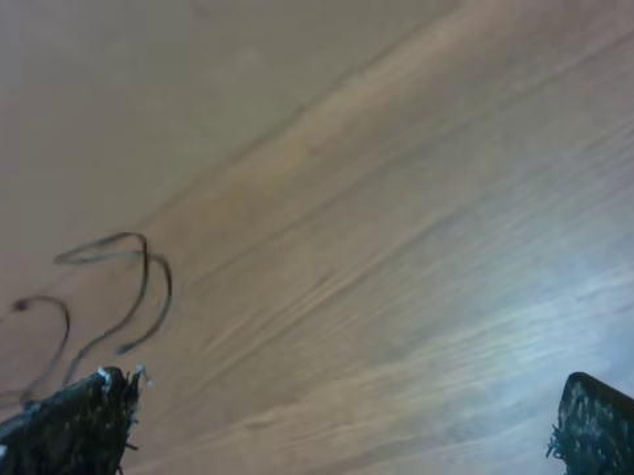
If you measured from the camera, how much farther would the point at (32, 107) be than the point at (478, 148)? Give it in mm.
Roughly 102 millimetres farther from the camera.

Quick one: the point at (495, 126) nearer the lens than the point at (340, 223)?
yes

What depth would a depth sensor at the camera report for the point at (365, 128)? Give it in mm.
That's 544 millimetres.

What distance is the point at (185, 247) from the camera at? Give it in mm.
It's roughly 678 millimetres from the lens.

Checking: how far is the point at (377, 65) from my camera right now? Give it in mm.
569 millimetres, roughly.

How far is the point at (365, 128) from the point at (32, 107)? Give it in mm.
It's about 406 millimetres.

